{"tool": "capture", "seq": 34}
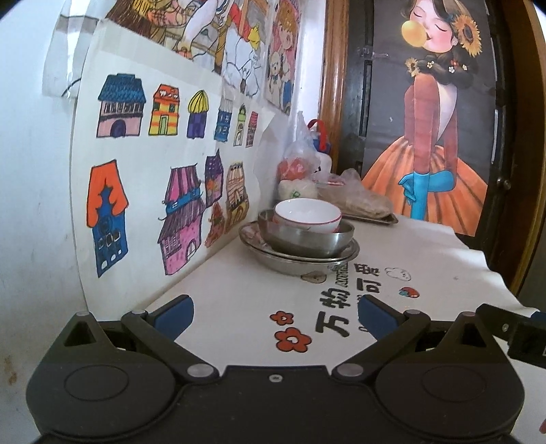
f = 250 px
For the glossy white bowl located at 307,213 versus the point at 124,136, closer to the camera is the point at 124,136.
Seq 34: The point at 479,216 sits 86.3 centimetres from the camera.
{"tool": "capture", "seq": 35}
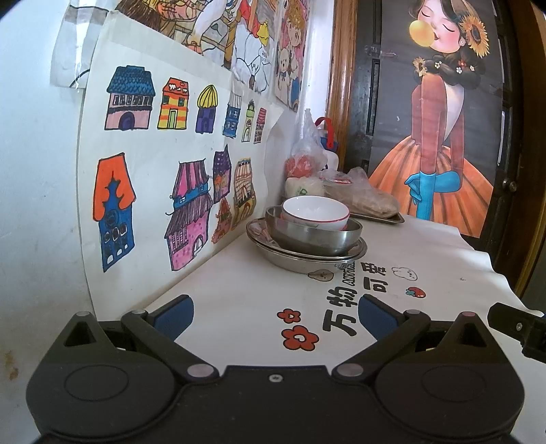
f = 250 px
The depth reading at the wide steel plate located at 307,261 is 27.5 centimetres.
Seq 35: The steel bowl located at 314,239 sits 28.1 centimetres from the camera.
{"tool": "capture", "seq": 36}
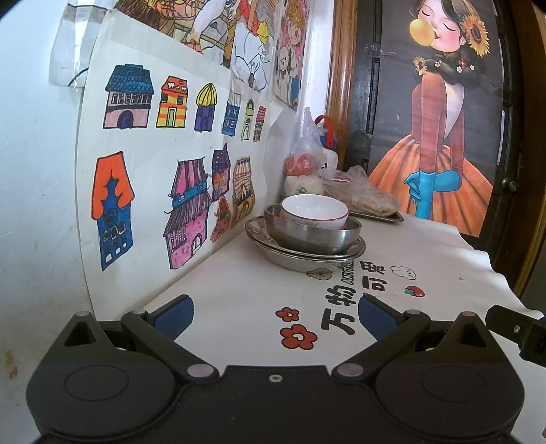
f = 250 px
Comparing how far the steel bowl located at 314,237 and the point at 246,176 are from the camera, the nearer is the steel bowl located at 314,237.
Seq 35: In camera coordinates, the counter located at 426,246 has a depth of 45.4 centimetres.
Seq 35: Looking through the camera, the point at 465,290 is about 29.2 centimetres away.
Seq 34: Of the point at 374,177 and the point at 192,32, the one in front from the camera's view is the point at 192,32.
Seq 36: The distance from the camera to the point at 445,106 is 75.4 centimetres.
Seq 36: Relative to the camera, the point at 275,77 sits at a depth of 40.8 centimetres.
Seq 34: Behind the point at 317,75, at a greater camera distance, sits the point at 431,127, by 14.3 centimetres.
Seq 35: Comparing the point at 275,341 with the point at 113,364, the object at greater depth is the point at 275,341.
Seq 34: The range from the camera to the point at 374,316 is 11.4 centimetres.
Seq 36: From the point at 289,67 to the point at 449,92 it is 74.1 centimetres.
